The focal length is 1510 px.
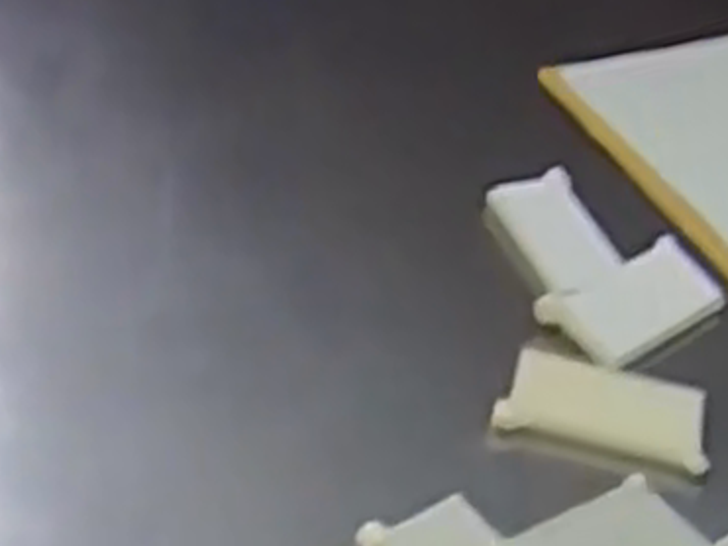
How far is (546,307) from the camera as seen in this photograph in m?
0.590

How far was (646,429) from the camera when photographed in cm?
55.6

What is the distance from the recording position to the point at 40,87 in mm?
683

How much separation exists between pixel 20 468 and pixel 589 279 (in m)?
0.233

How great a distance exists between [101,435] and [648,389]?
20.1cm

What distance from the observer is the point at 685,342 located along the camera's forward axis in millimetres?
593

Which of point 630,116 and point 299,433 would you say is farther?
point 630,116

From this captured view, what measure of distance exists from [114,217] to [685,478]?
24.6 cm

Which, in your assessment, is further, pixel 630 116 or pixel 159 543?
pixel 630 116

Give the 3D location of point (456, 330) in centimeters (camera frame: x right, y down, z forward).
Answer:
(3.5, 2.1, 57.2)

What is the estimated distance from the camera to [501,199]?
643 millimetres

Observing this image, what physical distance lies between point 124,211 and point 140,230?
0.053 feet

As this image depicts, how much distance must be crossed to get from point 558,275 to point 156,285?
160mm

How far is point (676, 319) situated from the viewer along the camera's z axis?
599 millimetres

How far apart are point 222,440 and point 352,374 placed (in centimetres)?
5.5

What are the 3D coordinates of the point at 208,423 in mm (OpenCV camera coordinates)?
(-53, 51, 525)

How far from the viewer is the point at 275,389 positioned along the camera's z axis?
0.534 meters

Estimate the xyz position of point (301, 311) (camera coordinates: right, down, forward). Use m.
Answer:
(-0.023, 0.014, 0.569)

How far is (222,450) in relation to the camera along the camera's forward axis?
516 mm

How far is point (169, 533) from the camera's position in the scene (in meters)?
0.494
